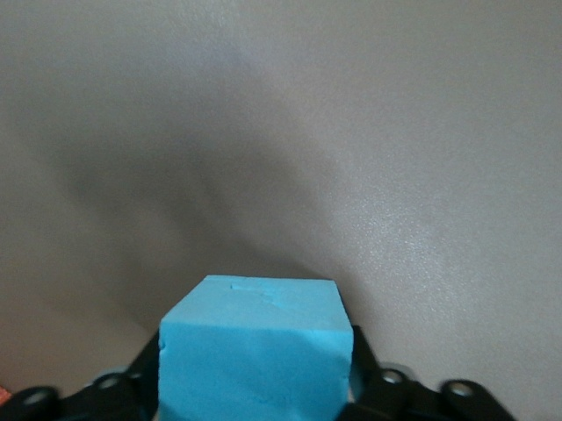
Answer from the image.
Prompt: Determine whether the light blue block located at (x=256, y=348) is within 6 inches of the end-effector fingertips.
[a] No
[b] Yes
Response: [b]

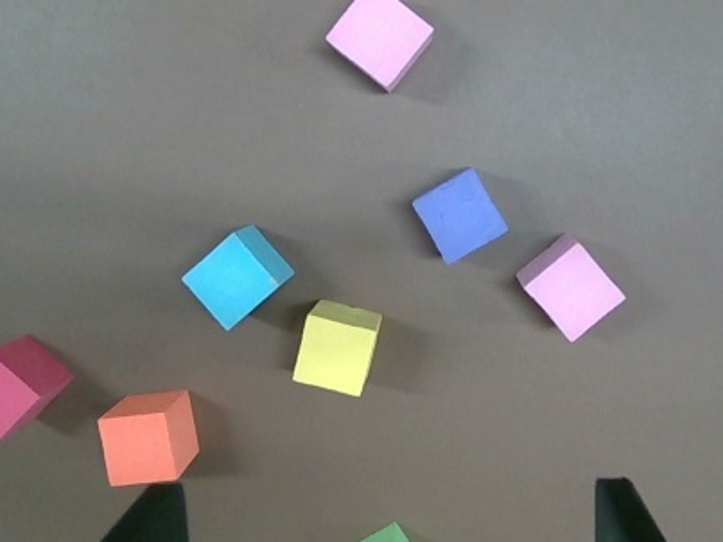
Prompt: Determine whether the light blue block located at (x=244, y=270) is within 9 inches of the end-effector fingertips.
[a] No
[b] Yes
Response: [a]

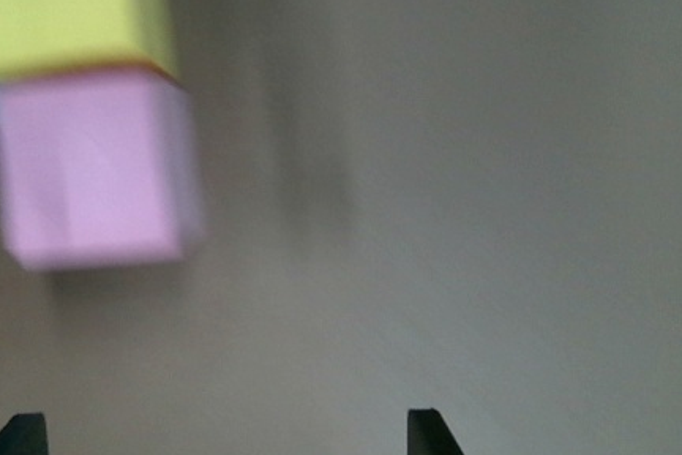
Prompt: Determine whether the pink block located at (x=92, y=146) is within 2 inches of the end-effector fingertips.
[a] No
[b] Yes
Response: [a]

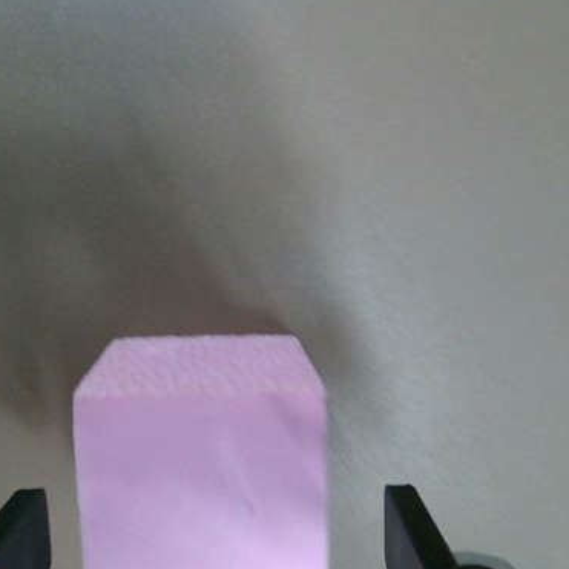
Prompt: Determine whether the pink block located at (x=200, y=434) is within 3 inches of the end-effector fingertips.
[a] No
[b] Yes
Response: [b]

